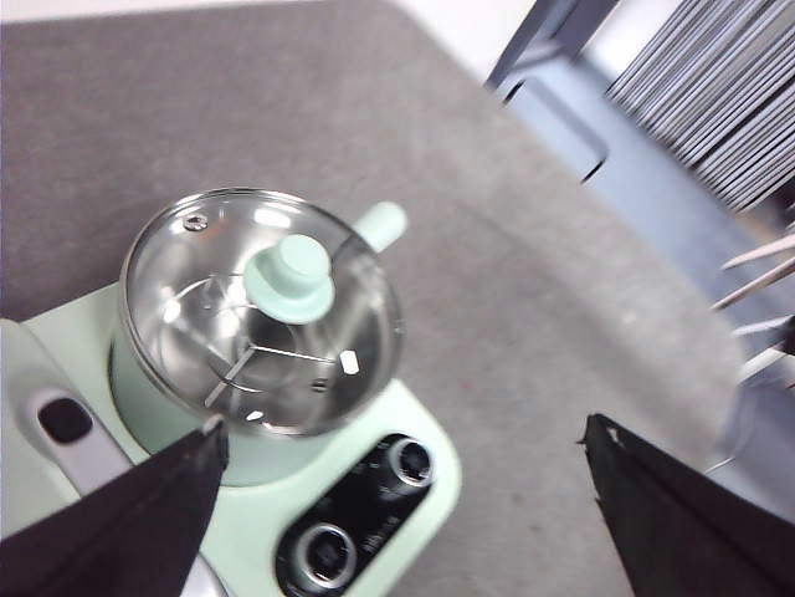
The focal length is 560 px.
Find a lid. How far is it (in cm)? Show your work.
Position in the image: (246, 286)
Endpoints: (122, 306), (399, 315)
Apparent size = sqrt((399 - 122)**2 + (315 - 306)**2) = 277 px
Actual size ~ 15.4 cm
Depth = focal length * actual size / apparent size = 560 * 15.4 / 277 = 31.1 cm
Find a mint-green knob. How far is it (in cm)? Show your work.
Position in the image: (288, 282)
Endpoints: (255, 304), (330, 262)
Apparent size = sqrt((330 - 255)**2 + (304 - 262)**2) = 86 px
Actual size ~ 4.3 cm
Depth = focal length * actual size / apparent size = 560 * 4.3 / 86 = 28.0 cm
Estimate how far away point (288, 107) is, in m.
0.637
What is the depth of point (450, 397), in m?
0.521
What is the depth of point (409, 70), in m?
0.802
